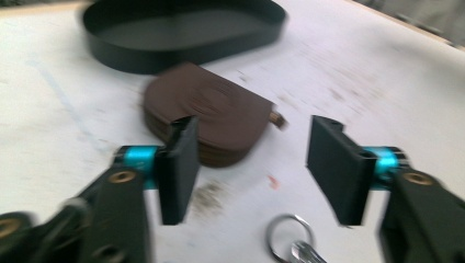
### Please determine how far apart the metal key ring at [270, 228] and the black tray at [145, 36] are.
27.7 centimetres

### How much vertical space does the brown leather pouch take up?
2.8 centimetres

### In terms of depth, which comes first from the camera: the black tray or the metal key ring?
The metal key ring

